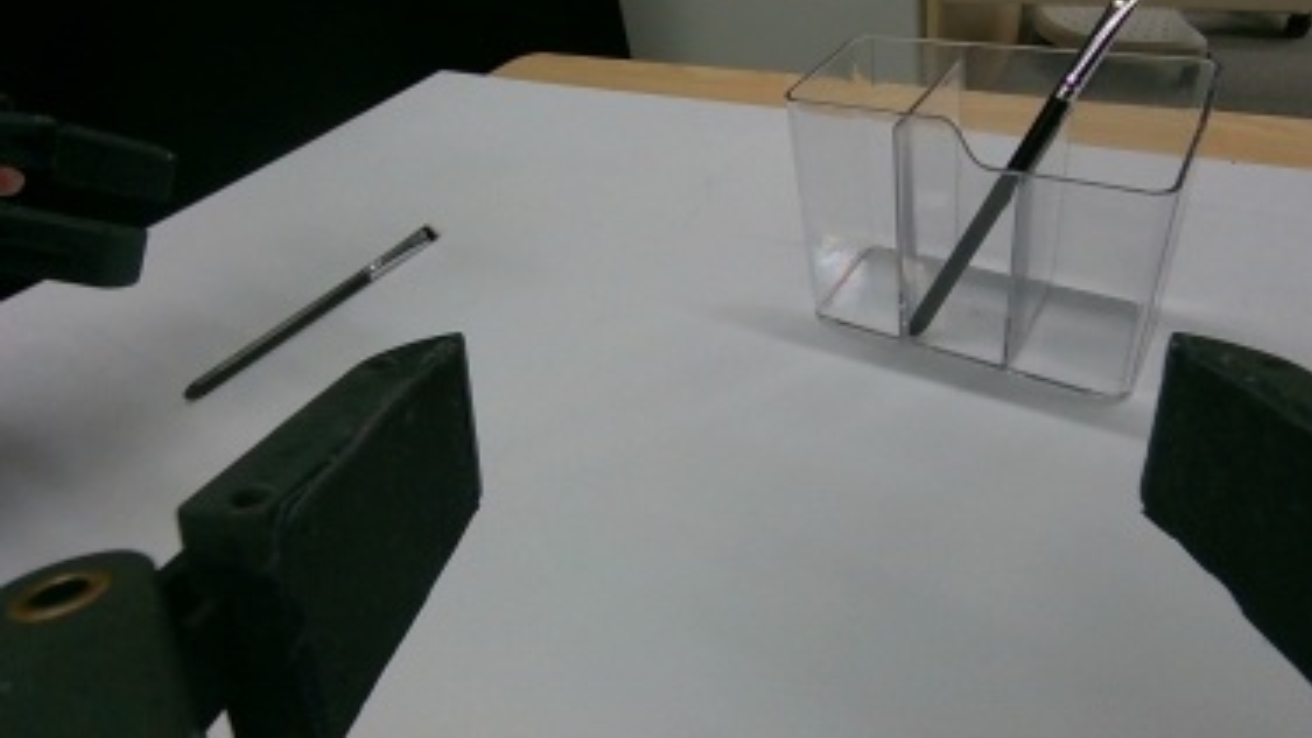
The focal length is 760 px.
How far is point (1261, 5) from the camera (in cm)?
118.6
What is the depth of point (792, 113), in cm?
26.5
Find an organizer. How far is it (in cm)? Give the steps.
Location: (914, 110)
Endpoints: (792, 136), (1175, 234)
Size in pixels = sqrt((1175 - 792)^2 + (234 - 136)^2) = 395 px
Actual size ≈ 12.6 cm
Distance from the camera = focal length * actual size / size in pixels = 760 * 12.6 / 395 = 24.2 cm
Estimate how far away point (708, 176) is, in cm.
44.1
